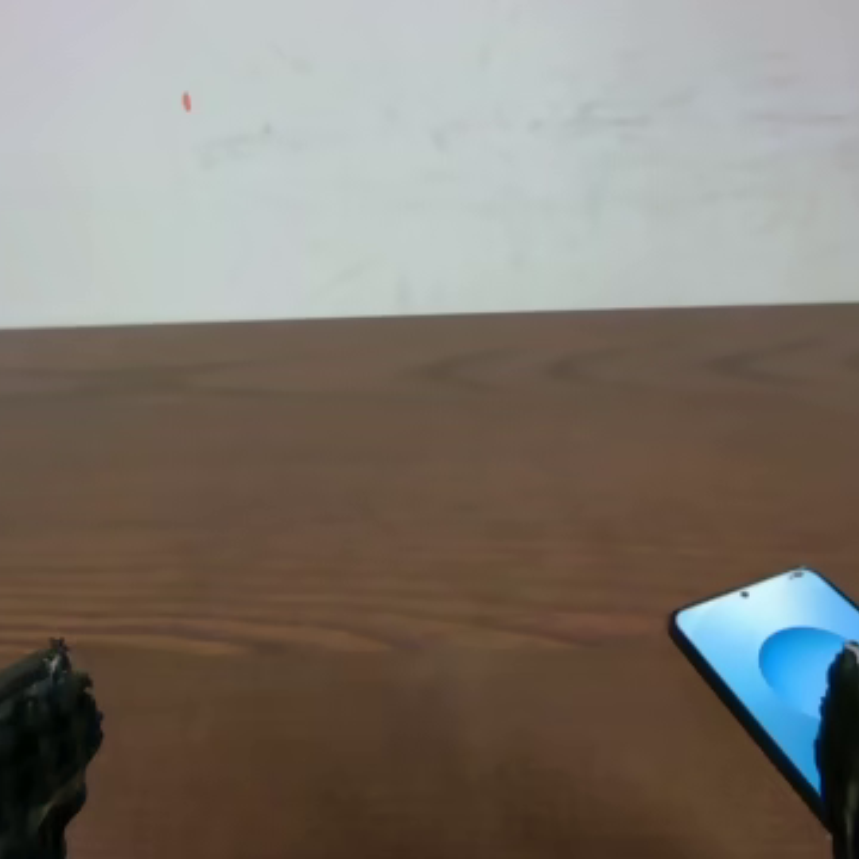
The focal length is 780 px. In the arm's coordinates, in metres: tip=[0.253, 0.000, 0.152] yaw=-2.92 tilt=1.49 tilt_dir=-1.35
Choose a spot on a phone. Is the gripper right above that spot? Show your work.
Phone: at (762, 635)
Where the gripper would land: below the picture
Offset right in the picture ≈ 0.114 m
Offset up in the picture ≈ 0.159 m
Picture right, in the arm's axes = (cos(yaw), sin(yaw)) = (cos(-2.92), sin(-2.92)) = (-0.976, -0.220)
Picture up, in the arm's axes = (-sin(yaw), cos(yaw)) = (0.220, -0.976)
Move = offset right × picture right + offset up × picture up = 0.114 × (-0.976, -0.220) + 0.159 × (0.220, -0.976) = (-0.076, -0.180) m
Goal = tip + move = (0.253, 0.000) + (-0.076, -0.180) = (0.177, -0.180) m
Length of the move = √((-0.076)² + (-0.180)²) = 0.195 m
Lined up (within 0.02 m)? 0.195 ≥ 0.02, so no
